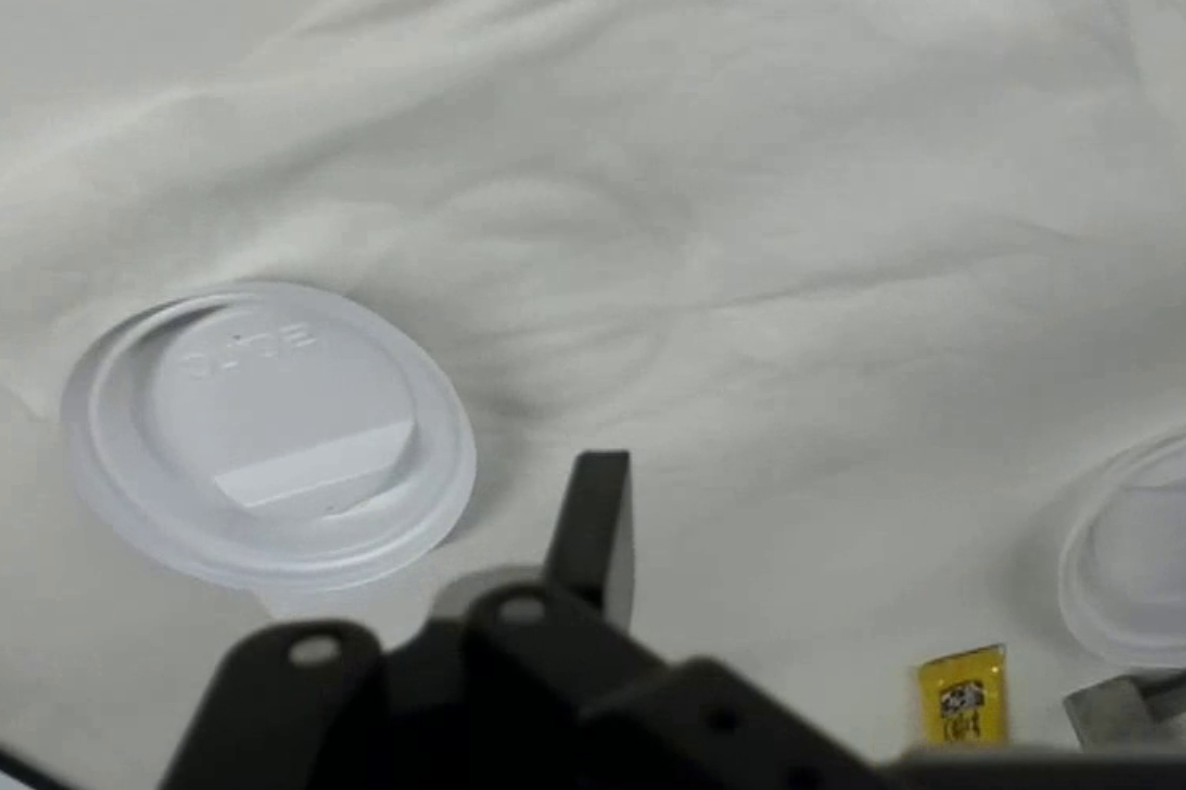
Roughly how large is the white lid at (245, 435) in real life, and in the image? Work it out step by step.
Actual size ≈ 9.9 cm
Edge pixels: (65, 435), (471, 435)
Size in the image = 471 − 65 = 406 px
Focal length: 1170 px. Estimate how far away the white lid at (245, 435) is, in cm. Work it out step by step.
Depth = focal length × actual size / size in the image = 1170 × 9.9 / 406 = 28.5 cm
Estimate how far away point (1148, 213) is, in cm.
28.9
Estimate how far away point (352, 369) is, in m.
0.287
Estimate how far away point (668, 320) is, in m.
0.292
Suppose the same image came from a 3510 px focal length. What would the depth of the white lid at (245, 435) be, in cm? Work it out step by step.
Depth = focal length × actual size / size in the image = 3510 × 9.9 / 406 = 85.6 cm
